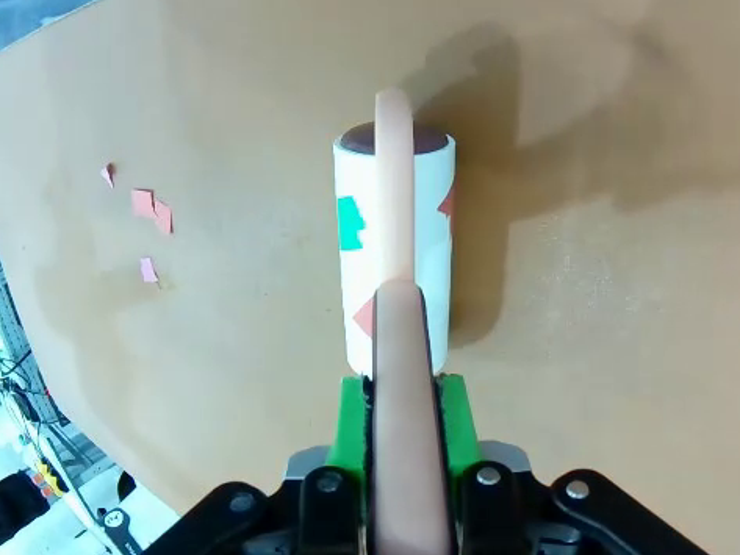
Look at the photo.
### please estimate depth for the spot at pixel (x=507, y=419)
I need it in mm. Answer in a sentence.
Measured from the camera, the spot at pixel (x=507, y=419) is 272 mm away.

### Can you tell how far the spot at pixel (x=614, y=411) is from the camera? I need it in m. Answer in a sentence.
The camera is separated from the spot at pixel (x=614, y=411) by 0.232 m.

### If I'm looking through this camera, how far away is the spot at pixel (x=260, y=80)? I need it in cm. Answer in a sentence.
The camera is separated from the spot at pixel (x=260, y=80) by 29.0 cm.

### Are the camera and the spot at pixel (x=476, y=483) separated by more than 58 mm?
Yes

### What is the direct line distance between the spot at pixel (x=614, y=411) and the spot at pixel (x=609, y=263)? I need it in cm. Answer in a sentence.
Going straight from the spot at pixel (x=614, y=411) to the spot at pixel (x=609, y=263) covers 7.1 cm.

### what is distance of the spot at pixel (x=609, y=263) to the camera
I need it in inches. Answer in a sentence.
Measured from the camera, the spot at pixel (x=609, y=263) is 8.2 in away.

